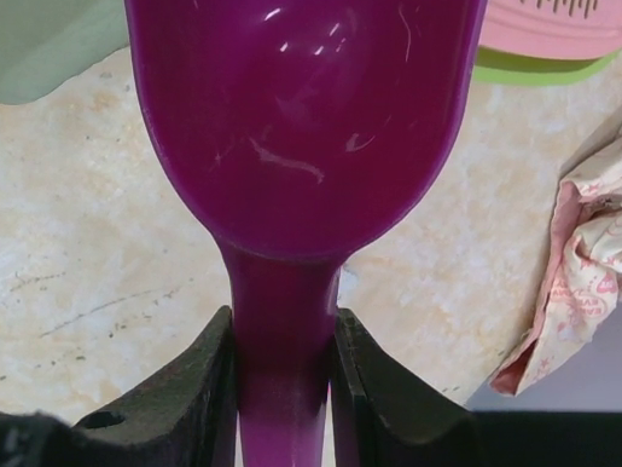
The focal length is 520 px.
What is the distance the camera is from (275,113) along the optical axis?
3.66 inches

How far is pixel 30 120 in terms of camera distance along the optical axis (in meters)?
0.280

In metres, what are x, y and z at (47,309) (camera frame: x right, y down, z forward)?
(-0.169, 0.048, 0.330)

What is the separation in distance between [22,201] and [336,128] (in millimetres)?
263

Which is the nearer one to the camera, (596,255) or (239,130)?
(239,130)

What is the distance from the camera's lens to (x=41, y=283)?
12.66 inches

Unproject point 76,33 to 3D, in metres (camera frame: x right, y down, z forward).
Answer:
(-0.121, -0.103, 0.268)

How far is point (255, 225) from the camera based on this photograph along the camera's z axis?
10.0 cm

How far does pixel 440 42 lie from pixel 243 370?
0.082 metres

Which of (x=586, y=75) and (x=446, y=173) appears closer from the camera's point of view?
(x=586, y=75)

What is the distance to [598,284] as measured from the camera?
536 millimetres

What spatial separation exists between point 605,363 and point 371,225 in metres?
0.639

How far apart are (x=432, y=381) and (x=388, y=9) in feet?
1.748

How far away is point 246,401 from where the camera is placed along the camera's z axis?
0.418 ft

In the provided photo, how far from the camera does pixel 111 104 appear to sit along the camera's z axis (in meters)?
0.295

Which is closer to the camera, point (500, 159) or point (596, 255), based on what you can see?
point (500, 159)

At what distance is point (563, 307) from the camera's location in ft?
1.901

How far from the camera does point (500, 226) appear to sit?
0.502m

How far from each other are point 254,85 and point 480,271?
466mm

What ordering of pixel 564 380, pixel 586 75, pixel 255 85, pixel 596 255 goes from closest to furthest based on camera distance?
pixel 255 85
pixel 586 75
pixel 596 255
pixel 564 380

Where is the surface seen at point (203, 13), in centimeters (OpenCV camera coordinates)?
(-1.8, -3.7, 8.7)

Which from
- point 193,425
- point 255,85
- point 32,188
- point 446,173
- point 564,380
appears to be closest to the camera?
point 193,425

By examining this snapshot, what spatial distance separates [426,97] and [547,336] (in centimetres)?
58.2
